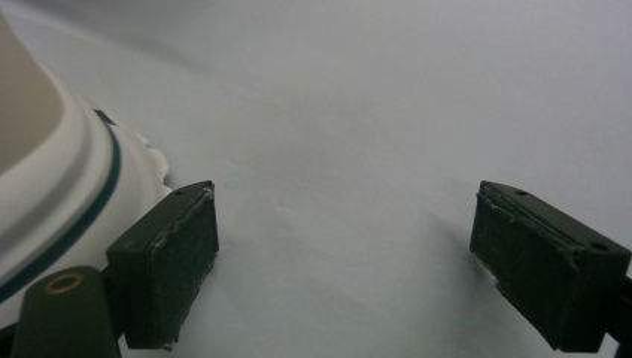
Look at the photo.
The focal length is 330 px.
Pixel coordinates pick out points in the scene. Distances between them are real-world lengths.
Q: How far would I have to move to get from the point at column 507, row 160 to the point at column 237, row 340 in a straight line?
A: 4.8 in
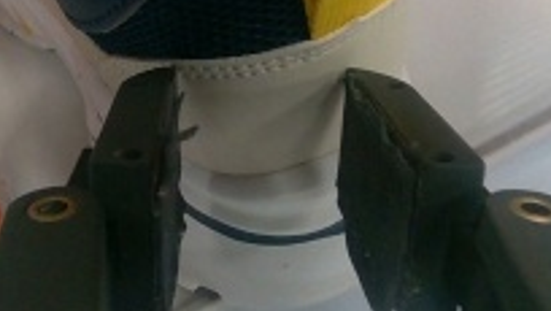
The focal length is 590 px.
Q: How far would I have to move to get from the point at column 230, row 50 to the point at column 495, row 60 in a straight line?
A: 5.3 in
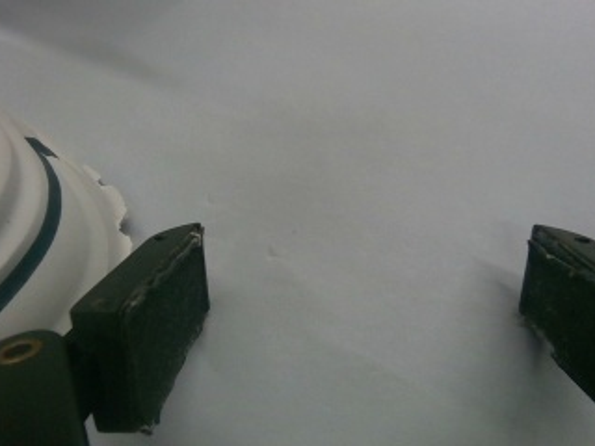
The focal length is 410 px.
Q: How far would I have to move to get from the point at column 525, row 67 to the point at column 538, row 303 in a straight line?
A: 4.2 in
